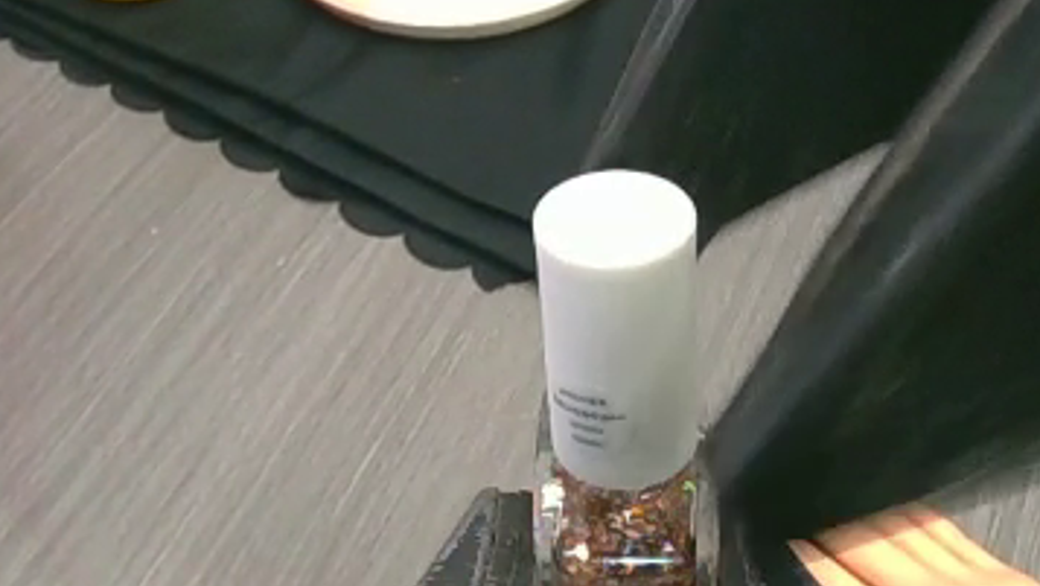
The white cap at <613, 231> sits 11 centimetres from the camera.
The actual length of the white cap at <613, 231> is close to 3 centimetres.
